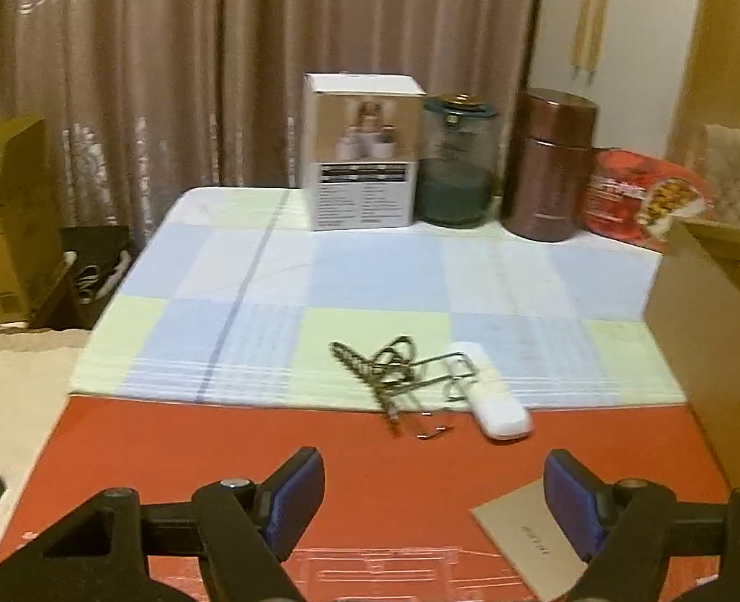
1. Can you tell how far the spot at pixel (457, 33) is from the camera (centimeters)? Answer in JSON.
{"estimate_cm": 138.2}
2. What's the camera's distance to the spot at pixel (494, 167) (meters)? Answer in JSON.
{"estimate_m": 0.695}
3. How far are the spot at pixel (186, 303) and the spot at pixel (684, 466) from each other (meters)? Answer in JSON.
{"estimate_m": 0.497}
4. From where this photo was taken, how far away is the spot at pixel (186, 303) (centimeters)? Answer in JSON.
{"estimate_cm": 54.2}
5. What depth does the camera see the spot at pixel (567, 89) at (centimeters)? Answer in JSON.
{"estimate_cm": 115.4}
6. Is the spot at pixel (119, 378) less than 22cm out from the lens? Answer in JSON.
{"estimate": false}
